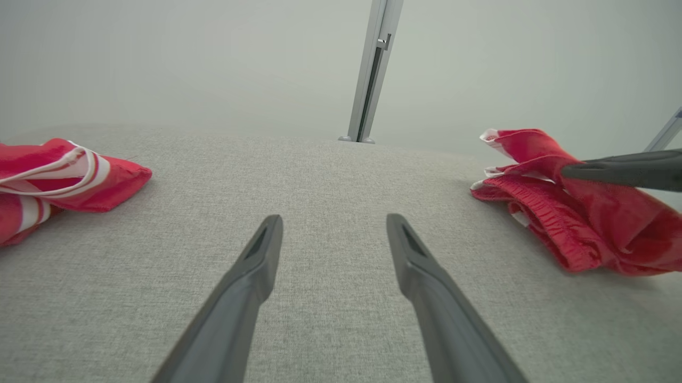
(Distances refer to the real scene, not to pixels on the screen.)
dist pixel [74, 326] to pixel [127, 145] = 242 millimeters.
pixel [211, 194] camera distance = 246 millimeters.
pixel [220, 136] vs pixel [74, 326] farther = Pixel [220, 136].
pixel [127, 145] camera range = 305 millimeters.
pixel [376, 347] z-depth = 160 millimeters.
